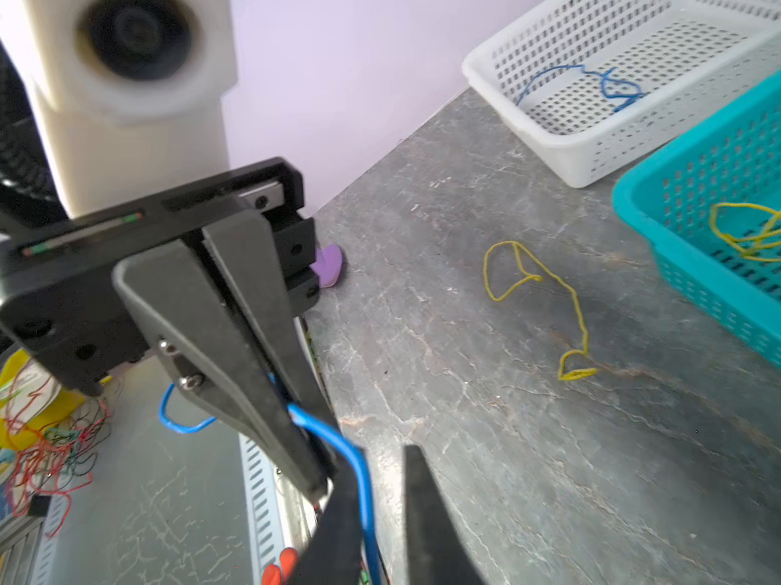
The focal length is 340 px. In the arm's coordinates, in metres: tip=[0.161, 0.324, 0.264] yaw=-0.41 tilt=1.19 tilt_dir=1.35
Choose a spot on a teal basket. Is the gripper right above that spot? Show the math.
Teal basket: pixel (775, 152)
Where the gripper would land: (517, 528)
Gap right in the image ≈ 0.277 m
Gap up in the image ≈ 0.230 m
Image right, in the arm's axes = (cos(yaw), sin(yaw)) = (cos(-0.41), sin(-0.41)) = (0.917, -0.399)
Image up, in the arm's axes = (-sin(yaw), cos(yaw)) = (0.399, 0.917)
Move = gap right × image right + gap up × image up = 0.277 × (0.917, -0.399) + 0.230 × (0.399, 0.917) = (0.346, 0.100) m
Goal = tip + move = (0.161, 0.324) + (0.346, 0.100) = (0.507, 0.424) m
Length of the move = √(0.346² + 0.100²) = 0.360 m
Lined up (within 0.02 m)? 0.360 ≥ 0.02, so no
